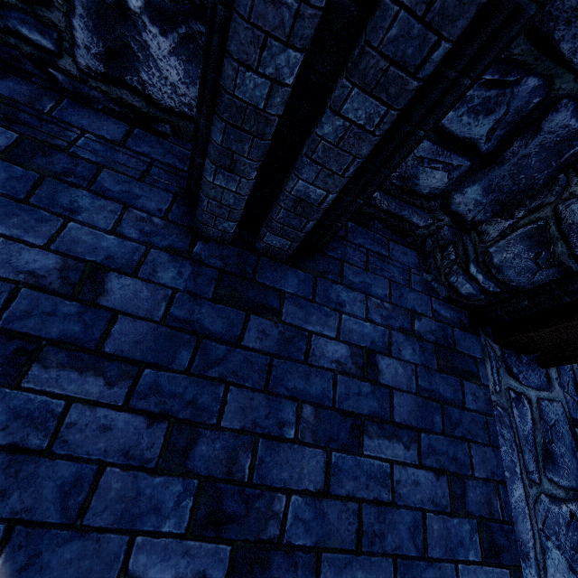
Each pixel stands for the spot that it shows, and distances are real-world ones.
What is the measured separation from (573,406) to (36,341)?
3.49m

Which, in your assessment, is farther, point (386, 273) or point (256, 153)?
point (386, 273)

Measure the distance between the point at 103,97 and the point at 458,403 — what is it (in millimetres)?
2831

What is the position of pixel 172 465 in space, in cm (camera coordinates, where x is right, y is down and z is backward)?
(-46, 70, -114)

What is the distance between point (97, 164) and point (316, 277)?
53.6 inches

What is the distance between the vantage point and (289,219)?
1.42m

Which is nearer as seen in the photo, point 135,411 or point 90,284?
point 135,411

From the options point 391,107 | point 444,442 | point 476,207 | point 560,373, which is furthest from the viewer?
point 560,373

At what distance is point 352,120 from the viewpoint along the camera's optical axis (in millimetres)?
970

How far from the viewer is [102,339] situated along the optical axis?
1.23 metres

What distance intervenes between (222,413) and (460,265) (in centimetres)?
189

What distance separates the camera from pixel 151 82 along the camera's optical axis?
156 centimetres

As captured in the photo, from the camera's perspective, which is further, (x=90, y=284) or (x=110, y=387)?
(x=90, y=284)

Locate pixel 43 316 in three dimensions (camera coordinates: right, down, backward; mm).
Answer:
(-1003, 113, -1182)

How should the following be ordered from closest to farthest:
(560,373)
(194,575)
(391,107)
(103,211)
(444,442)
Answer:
(391,107) → (194,575) → (103,211) → (444,442) → (560,373)

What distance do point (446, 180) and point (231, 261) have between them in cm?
140

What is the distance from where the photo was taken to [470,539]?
4.91ft

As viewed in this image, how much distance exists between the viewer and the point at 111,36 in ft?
4.60

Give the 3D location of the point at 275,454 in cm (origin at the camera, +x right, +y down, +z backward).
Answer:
(-6, 75, -130)

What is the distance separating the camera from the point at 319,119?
105 cm

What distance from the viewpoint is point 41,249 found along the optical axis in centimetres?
128

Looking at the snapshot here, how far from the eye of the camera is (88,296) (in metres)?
1.27

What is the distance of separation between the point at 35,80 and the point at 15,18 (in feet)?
0.90
